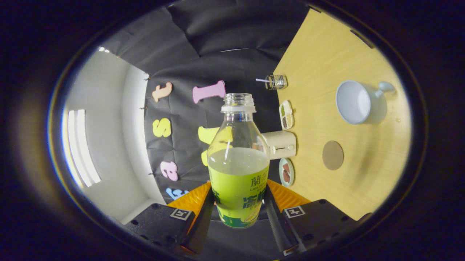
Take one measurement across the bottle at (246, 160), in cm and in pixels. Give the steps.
Actual size ≈ 5.5 cm
Opposite edges: (207, 160), (269, 160)
Size in pixels = 269 − 207 = 62 px
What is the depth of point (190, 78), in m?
0.807
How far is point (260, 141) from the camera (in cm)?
10.2
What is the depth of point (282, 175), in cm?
57.0
